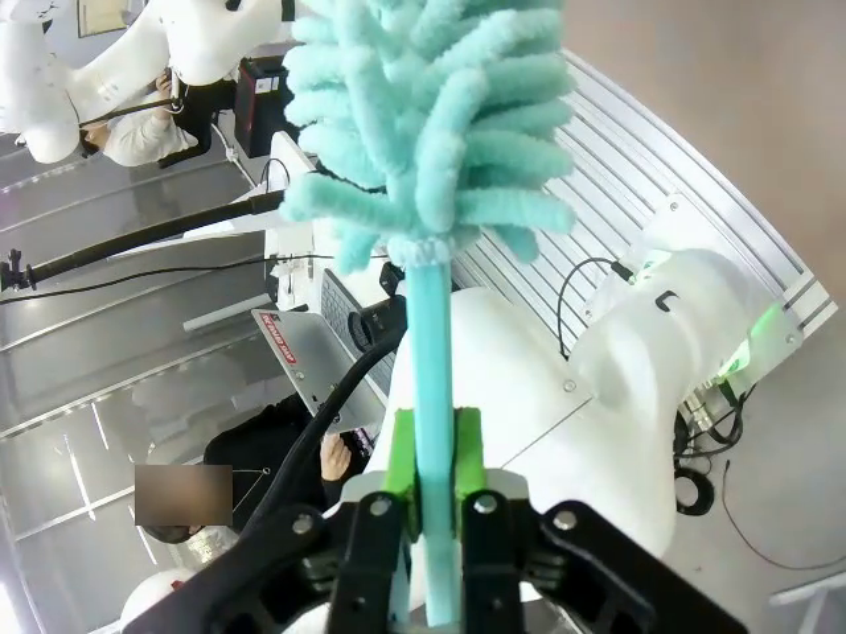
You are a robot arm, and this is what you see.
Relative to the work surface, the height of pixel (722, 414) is 0.043 m.
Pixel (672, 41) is 0.138 m above the work surface.
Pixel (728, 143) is 0.140 m above the work surface.
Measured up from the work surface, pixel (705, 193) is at 0.000 m.
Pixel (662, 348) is 0.219 m above the work surface.
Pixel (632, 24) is 0.136 m above the work surface.
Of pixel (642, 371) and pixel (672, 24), pixel (642, 371) is higher.
